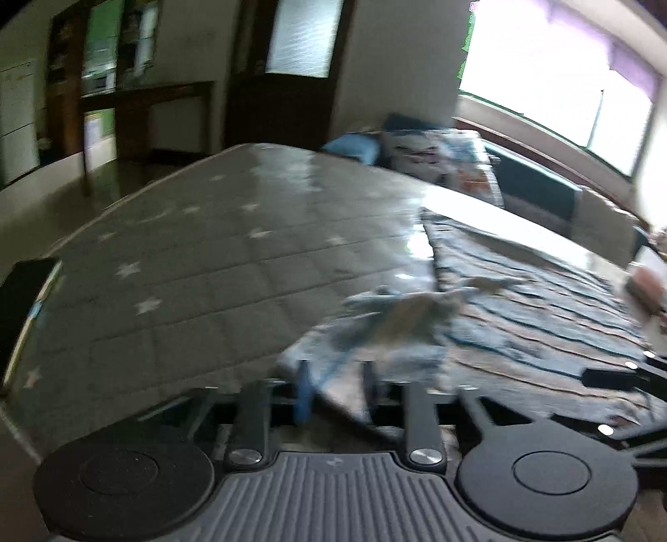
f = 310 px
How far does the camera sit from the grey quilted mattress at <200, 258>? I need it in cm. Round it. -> around 28 centimeters
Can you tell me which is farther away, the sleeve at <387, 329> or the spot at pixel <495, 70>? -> the spot at pixel <495, 70>
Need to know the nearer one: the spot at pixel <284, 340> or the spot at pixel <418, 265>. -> the spot at pixel <284, 340>
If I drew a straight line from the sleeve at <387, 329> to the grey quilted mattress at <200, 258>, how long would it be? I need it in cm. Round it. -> around 19 centimeters
